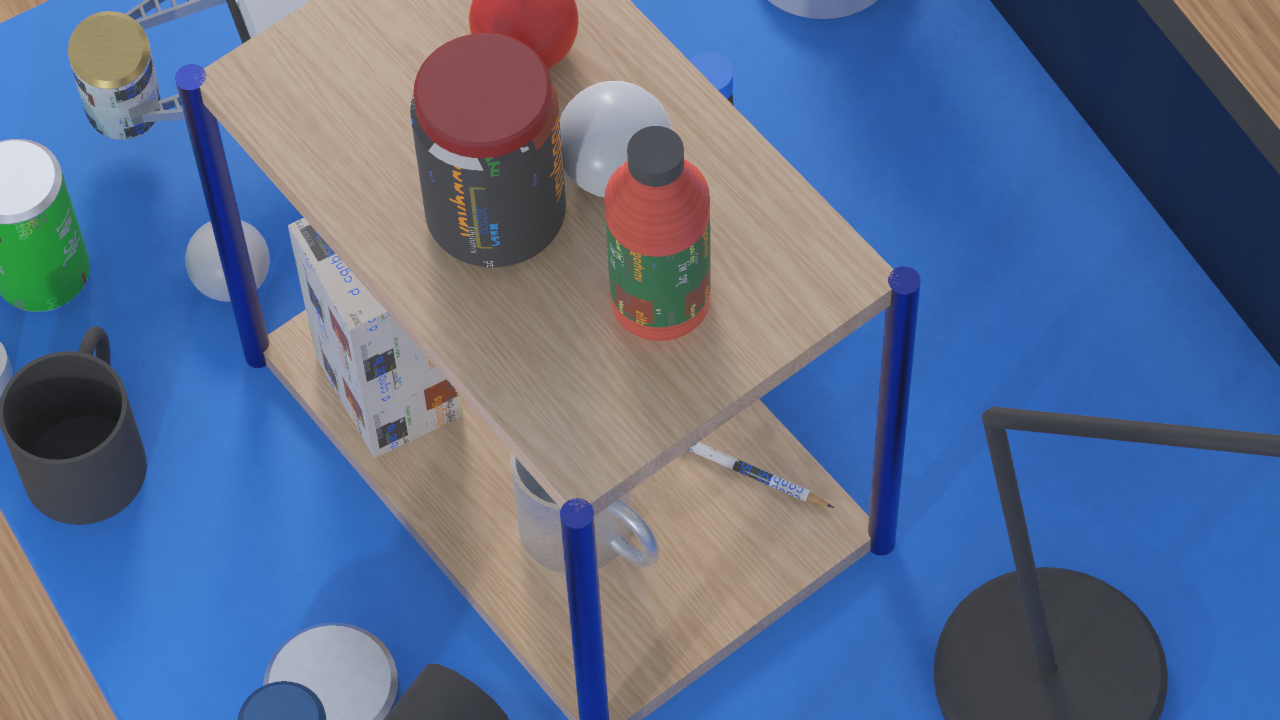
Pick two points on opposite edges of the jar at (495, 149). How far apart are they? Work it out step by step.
True size ≈ 7.9 cm
Edges: (417, 160), (560, 140)
Size in pixels = √((560 - 417)² + (160 - 140)²) = 144 px
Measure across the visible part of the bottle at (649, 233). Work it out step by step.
True size ≈ 5.6 cm
Edges: (606, 234), (709, 232)
Size in pixels = √((709 - 606)² + (234 - 232)²) = 103 px
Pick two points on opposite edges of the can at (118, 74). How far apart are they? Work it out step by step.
True size ≈ 5.1 cm
Edges: (77, 85), (153, 66)
Size in pixels = √((153 - 77)² + (85 - 66)²) = 78 px
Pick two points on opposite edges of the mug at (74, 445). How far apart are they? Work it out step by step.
True size ≈ 11.6 cm
Edges: (45, 355), (99, 521)
Size in pixels = √((99 - 45)² + (521 - 355)²) = 175 px
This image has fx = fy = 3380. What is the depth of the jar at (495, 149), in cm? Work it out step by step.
Depth = focal length · true size / size in pixels = 3380 · 7.9 / 144 = 185.4 cm
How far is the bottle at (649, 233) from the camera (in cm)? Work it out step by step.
Depth = focal length · true size / size in pixels = 3380 · 5.6 / 103 = 183.8 cm
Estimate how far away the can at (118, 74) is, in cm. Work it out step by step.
Depth = focal length · true size / size in pixels = 3380 · 5.1 / 78 = 221.0 cm
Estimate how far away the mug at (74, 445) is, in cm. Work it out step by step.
Depth = focal length · true size / size in pixels = 3380 · 11.6 / 175 = 224.0 cm
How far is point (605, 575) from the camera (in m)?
2.176
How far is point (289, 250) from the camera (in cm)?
232.4
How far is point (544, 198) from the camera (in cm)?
188.1
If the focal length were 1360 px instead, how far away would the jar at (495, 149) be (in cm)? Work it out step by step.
Depth = focal length · true size / size in pixels = 1360 · 7.9 / 144 = 74.6 cm
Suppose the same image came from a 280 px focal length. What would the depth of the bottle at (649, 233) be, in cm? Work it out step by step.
Depth = focal length · true size / size in pixels = 280 · 5.6 / 103 = 15.2 cm
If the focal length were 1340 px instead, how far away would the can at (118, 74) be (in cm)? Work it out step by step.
Depth = focal length · true size / size in pixels = 1340 · 5.1 / 78 = 87.6 cm
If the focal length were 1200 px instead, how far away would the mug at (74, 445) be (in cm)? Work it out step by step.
Depth = focal length · true size / size in pixels = 1200 · 11.6 / 175 = 79.5 cm
